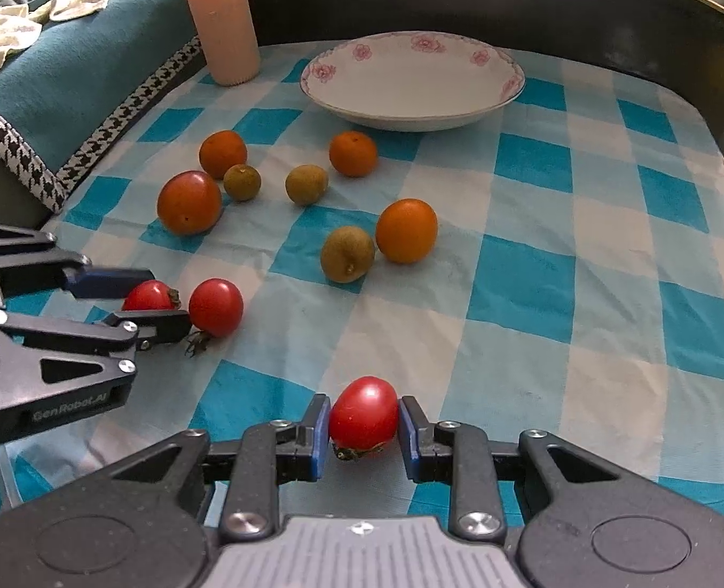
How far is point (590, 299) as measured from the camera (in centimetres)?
18.1

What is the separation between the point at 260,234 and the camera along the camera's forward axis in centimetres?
23.2

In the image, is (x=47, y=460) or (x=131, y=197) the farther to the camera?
(x=131, y=197)

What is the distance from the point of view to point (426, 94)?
0.295 m

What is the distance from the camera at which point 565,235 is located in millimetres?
206

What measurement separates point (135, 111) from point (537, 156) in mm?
381

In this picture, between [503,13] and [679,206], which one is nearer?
[679,206]

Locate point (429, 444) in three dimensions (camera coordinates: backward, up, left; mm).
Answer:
(-98, -39, -18)

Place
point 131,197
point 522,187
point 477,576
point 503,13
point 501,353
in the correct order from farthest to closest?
point 503,13 > point 131,197 > point 522,187 > point 501,353 > point 477,576

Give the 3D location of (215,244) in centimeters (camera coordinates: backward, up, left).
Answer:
(-23.2, 3.1, 9.0)

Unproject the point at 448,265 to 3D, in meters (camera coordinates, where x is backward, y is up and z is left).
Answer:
(-0.204, 0.015, -0.045)

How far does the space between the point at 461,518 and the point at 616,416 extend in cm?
13.3

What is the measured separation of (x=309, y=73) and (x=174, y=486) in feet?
1.048

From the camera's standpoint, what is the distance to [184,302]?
0.210 meters

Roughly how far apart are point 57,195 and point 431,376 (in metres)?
0.341

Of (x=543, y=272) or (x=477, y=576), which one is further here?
(x=543, y=272)

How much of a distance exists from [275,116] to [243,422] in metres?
0.256

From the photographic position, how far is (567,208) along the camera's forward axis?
0.715ft

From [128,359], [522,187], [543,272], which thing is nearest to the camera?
[128,359]

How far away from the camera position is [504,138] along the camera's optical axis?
0.864ft

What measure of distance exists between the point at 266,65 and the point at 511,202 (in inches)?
12.69

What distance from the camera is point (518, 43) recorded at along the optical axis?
0.329 meters

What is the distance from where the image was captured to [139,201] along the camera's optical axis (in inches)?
10.53
